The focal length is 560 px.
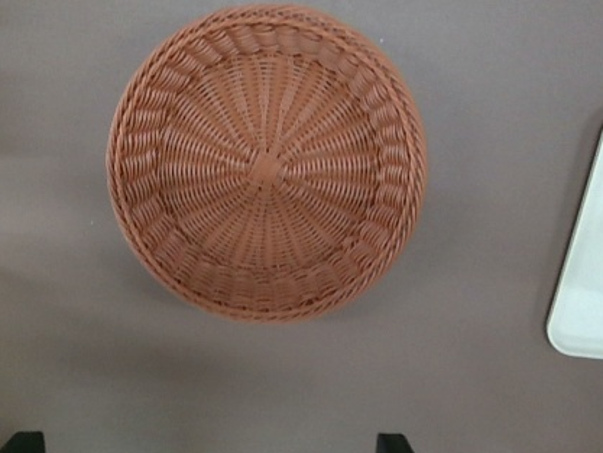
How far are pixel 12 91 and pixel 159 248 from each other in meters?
0.217

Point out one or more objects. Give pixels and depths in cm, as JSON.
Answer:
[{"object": "reddish-brown wicker basket", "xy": [269, 161], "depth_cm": 55.9}]

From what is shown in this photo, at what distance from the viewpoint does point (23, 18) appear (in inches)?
21.00

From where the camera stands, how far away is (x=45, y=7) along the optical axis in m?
0.532

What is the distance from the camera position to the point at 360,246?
0.566m

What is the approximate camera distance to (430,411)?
2.121 ft

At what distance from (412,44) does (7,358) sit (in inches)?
22.00

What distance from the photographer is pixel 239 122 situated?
21.67 inches

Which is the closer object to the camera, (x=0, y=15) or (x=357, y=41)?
(x=357, y=41)

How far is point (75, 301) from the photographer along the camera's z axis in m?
0.608

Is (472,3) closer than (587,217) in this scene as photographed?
Yes

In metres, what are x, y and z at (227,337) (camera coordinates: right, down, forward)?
(-0.084, 0.126, 0.621)

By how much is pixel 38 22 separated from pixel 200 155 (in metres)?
0.200

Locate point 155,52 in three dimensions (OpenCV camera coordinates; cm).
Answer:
(-12.8, -15.0, 48.8)

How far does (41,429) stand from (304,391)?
32.7 cm

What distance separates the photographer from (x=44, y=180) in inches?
22.55

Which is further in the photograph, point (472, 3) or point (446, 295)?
point (446, 295)

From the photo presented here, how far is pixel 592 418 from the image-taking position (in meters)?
0.651
